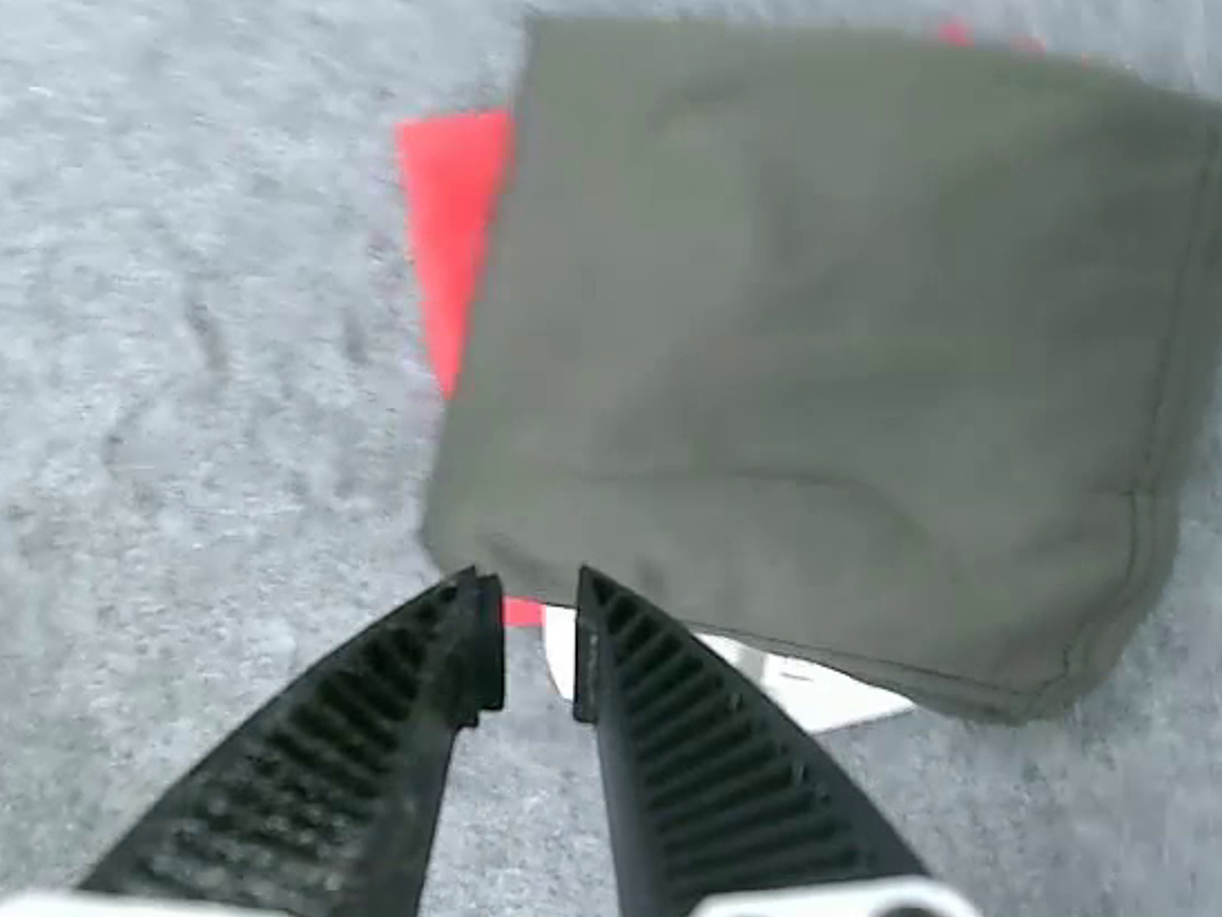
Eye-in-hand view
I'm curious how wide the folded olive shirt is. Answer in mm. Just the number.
194
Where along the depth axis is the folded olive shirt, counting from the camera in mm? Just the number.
266
